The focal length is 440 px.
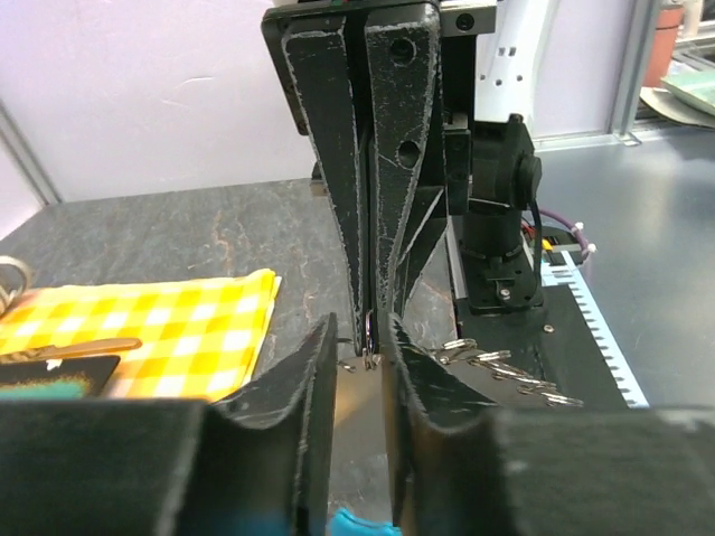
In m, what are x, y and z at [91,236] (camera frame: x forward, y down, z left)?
(0.672, -0.048, 0.408)

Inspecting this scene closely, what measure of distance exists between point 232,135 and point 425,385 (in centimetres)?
72.9

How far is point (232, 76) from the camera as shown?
685mm

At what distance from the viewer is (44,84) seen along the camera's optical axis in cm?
71.5

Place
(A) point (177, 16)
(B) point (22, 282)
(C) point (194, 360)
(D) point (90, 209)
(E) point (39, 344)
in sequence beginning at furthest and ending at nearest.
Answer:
(D) point (90, 209) → (A) point (177, 16) → (B) point (22, 282) → (E) point (39, 344) → (C) point (194, 360)

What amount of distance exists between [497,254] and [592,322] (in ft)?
0.37

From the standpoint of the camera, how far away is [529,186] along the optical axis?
0.39 meters

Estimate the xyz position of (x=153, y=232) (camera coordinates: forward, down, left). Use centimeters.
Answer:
(65.4, -5.3, 30.3)

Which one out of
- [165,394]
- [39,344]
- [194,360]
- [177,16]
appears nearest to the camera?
[165,394]

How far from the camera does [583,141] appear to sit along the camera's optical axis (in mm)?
680

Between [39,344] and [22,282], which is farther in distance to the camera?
[22,282]

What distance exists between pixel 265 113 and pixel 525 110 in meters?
0.46

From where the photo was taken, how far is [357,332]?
17.0 cm

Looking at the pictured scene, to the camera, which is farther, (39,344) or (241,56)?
(241,56)

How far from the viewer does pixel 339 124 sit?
0.15 m

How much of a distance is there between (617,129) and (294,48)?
708 millimetres

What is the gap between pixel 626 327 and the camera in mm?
382

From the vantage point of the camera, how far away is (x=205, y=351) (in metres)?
0.43

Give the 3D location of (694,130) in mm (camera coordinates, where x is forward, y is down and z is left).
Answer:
(660, -212, -518)

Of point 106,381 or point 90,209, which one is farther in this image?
point 90,209

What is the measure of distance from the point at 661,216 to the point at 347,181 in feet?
1.62

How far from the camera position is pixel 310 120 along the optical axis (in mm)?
155

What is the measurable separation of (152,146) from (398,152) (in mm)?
733
